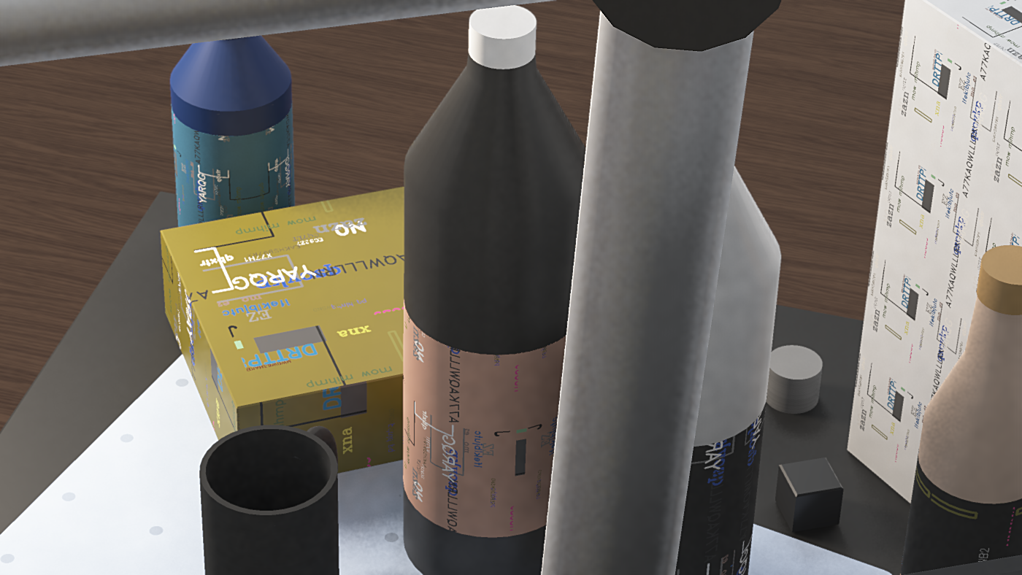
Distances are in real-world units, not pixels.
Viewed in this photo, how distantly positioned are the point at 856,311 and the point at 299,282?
1.699 m

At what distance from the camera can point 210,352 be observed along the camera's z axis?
145.4 cm

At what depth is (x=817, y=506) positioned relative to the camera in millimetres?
1430

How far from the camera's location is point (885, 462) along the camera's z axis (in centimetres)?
146.4

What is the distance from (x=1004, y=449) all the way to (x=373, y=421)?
0.349m

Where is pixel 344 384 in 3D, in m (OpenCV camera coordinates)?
(-0.086, 0.050, 1.429)

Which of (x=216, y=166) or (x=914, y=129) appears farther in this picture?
(x=216, y=166)

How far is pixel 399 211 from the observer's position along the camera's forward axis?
155.4 cm

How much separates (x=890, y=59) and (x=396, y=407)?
7.211ft

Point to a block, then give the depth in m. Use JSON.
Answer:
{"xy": [809, 495], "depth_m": 1.423}

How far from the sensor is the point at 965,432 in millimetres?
1271

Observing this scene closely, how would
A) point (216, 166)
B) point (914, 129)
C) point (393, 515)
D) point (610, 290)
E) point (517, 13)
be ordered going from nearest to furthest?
point (610, 290) → point (517, 13) → point (914, 129) → point (393, 515) → point (216, 166)

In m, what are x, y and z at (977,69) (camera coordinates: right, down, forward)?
(0.218, -0.102, 1.293)

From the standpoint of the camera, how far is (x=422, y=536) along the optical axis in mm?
1388

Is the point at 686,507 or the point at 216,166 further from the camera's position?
the point at 216,166

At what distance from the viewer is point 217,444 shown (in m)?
1.323

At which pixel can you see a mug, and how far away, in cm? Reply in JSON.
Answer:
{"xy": [271, 484], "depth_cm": 135.4}

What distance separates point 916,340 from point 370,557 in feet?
0.981

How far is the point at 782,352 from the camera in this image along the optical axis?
151.9 centimetres
